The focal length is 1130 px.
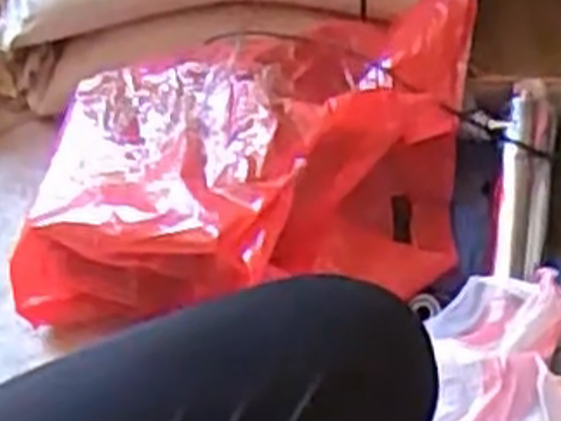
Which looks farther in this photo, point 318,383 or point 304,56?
point 304,56

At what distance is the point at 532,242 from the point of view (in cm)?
123.4

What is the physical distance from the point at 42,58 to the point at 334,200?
1.378 feet

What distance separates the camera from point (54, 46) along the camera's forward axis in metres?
1.353

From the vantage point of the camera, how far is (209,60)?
3.980 ft

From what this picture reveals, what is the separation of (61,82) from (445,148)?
46.5 centimetres

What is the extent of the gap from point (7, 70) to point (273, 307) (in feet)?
2.735

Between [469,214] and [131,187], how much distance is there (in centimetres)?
37.1

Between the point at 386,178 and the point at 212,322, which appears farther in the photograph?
the point at 386,178

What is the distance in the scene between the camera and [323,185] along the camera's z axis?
1169 millimetres

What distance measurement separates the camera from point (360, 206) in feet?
3.919

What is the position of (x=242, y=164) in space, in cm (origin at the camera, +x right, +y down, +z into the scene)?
(-3.7, -4.4, 108.4)

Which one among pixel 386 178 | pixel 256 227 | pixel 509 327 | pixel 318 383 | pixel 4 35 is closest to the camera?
pixel 318 383

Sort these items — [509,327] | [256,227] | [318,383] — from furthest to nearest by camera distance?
[256,227]
[509,327]
[318,383]

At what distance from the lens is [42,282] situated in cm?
121.4

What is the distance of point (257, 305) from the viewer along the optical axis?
2.039 feet

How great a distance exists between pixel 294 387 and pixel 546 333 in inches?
13.53

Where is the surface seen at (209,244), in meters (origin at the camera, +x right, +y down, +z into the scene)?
(-0.066, 0.032, 1.049)

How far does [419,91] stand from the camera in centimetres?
117.7

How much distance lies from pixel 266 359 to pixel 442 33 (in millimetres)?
708

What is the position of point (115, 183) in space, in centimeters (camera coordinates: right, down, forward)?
(-16.6, -2.7, 113.7)

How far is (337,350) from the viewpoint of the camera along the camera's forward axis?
59.4cm

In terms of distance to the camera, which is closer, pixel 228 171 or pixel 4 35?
pixel 228 171
